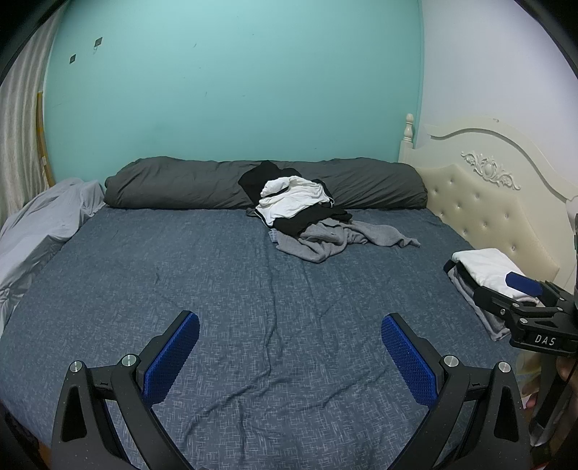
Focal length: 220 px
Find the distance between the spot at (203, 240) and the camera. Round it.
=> From where the picture was taken, the spot at (203, 240) is about 80 centimeters away.
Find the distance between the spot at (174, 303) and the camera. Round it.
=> From where the picture was taken, the spot at (174, 303) is about 54 centimeters away.
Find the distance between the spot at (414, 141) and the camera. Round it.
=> From where the picture was taken, the spot at (414, 141) is about 125 centimeters away.
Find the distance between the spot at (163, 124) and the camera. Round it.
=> From where the picture was taken, the spot at (163, 124) is about 104 centimeters away.
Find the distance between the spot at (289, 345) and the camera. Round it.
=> From where the picture was taken, the spot at (289, 345) is about 48 centimeters away.
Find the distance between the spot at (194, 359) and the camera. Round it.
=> From where the picture was taken, the spot at (194, 359) is about 42 centimeters away.
